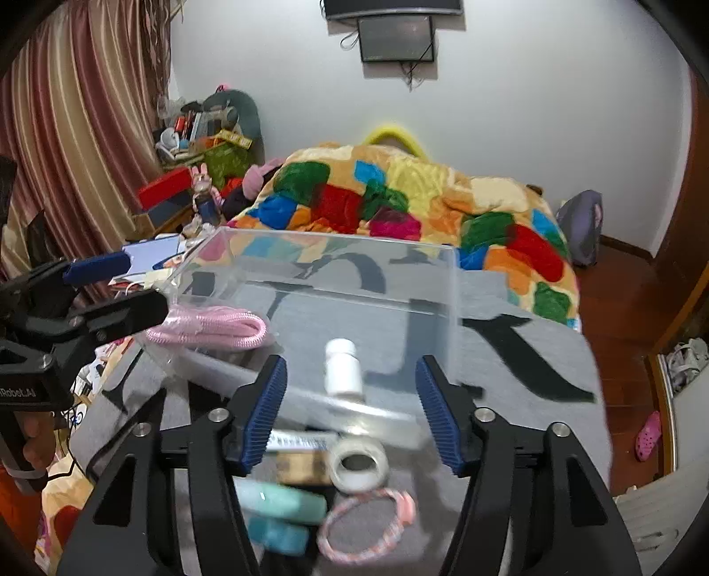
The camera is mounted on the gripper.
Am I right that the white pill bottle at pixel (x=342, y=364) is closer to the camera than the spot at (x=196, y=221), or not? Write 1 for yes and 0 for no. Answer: 1
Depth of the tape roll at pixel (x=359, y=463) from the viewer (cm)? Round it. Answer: Maybe 16 cm.
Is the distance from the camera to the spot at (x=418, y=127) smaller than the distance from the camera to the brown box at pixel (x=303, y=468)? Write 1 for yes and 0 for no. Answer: 0
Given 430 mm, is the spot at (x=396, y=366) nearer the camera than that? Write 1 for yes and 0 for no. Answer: 1
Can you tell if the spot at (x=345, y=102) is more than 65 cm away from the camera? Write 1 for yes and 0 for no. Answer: 1
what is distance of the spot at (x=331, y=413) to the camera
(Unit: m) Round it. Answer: Around 0.16 m.
